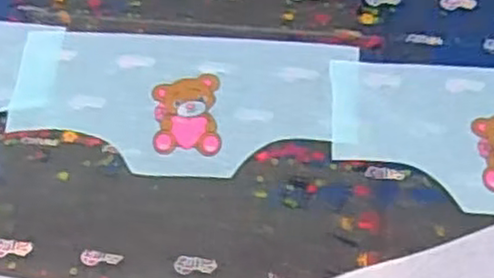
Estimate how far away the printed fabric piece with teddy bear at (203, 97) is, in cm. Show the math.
Edge pixels: (11, 99), (330, 114)
Real size ≈ 29.1 cm
Size in the image = √((330 - 11)² + (114 - 99)²) = 319 px
Focal length ≈ 690 px
Depth = focal length · real size / size in the image = 690 · 29.1 / 319 = 62.9 cm
